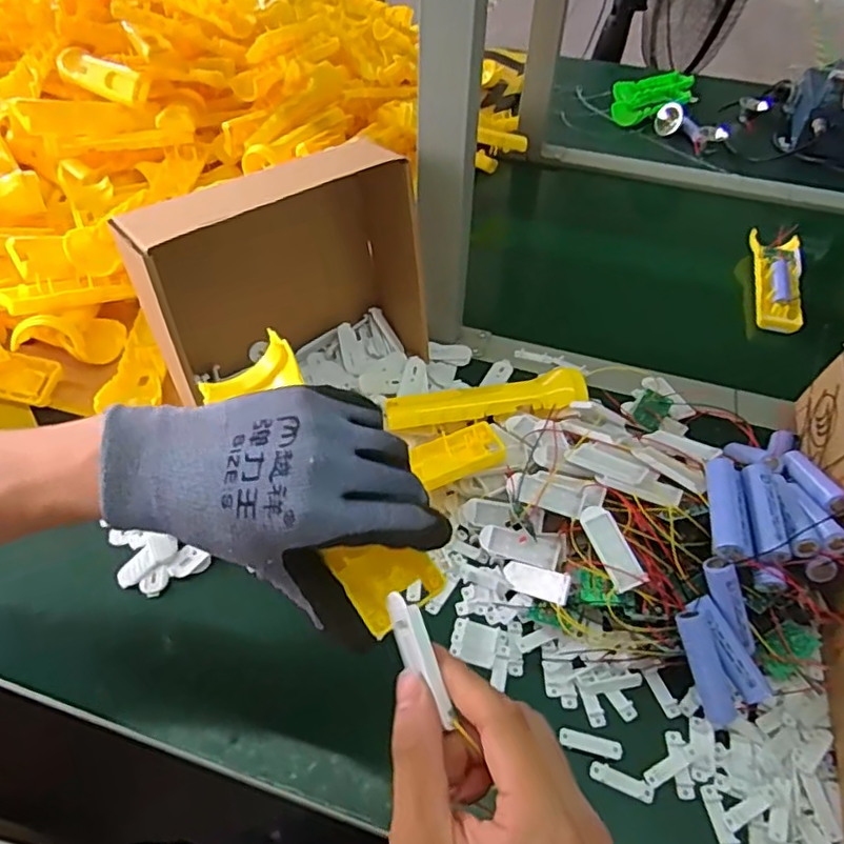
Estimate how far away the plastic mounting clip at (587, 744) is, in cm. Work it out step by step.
Opposite edges: (558, 736), (623, 754)
True span ≈ 4.1 cm
Span in pixels = √((623 − 558)² + (754 − 736)²) = 67 px
Focal length ≈ 630 px
Distance = focal length × true span ÷ span in pixels = 630 × 4.1 ÷ 67 = 38.6 cm
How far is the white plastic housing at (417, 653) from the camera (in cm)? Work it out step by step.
Opposite edges: (398, 592), (446, 731)
True span ≈ 6.1 cm
Span in pixels = √((446 − 398)² + (731 − 592)²) = 147 px
Distance = focal length × true span ÷ span in pixels = 630 × 6.1 ÷ 147 = 26.1 cm
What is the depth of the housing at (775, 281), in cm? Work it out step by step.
Opposite edges: (756, 228), (765, 331)
True span ≈ 11.3 cm
Span in pixels = √((765 − 756)² + (331 − 228)²) = 103 px
Distance = focal length × true span ÷ span in pixels = 630 × 11.3 ÷ 103 = 69.1 cm
